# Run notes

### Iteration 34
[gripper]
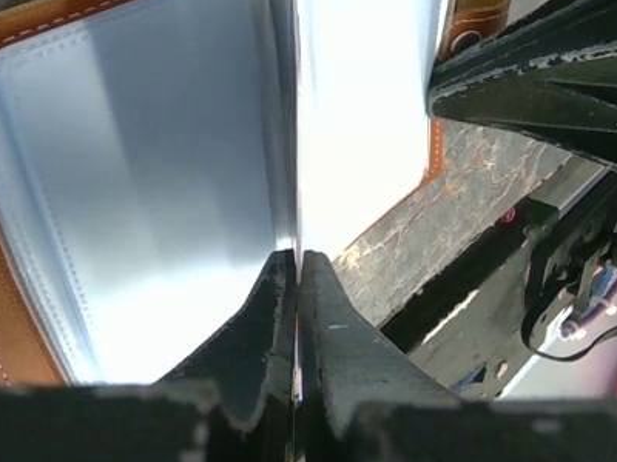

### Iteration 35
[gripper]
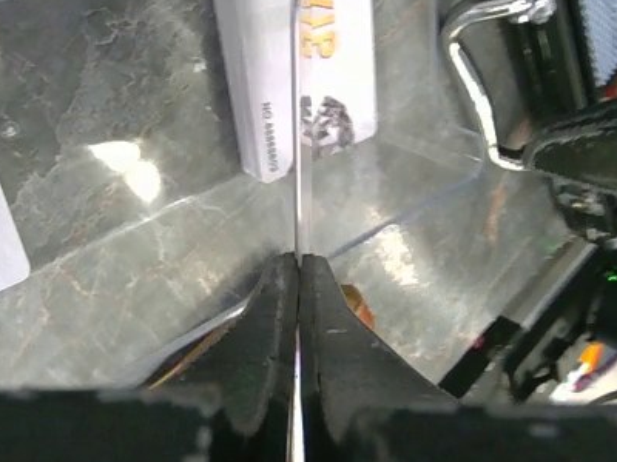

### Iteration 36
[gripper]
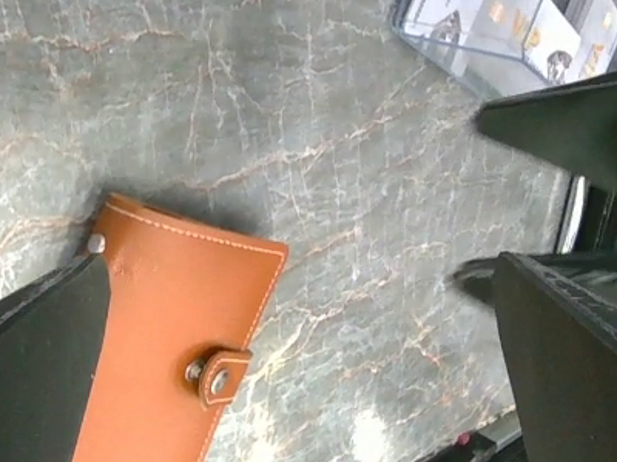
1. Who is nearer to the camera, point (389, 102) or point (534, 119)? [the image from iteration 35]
point (389, 102)
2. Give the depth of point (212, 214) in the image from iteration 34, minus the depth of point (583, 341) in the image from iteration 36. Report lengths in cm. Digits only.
6.1
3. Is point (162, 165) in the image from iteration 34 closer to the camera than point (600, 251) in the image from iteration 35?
Yes.
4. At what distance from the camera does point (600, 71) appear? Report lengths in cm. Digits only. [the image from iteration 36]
43.9
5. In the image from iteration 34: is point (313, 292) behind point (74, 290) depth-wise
No.
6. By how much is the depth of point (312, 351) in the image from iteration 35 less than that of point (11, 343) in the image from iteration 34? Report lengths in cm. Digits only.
4.6
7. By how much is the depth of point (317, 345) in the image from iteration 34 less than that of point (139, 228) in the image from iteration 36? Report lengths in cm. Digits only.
11.2
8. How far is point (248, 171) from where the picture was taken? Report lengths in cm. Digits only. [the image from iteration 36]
25.0
